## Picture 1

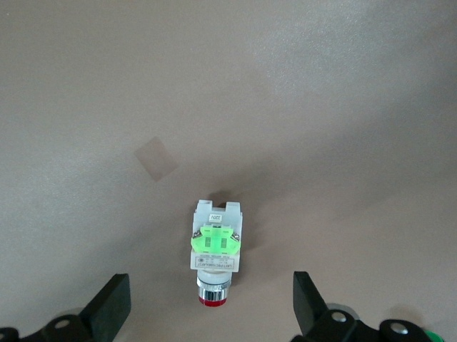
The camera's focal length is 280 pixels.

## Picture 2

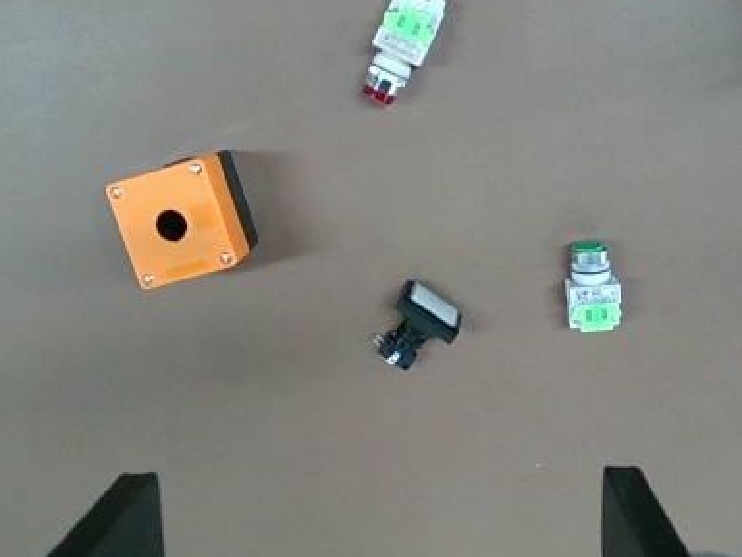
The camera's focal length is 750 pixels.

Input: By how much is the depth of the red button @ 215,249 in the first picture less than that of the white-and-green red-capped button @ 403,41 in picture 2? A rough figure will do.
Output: 30 centimetres.
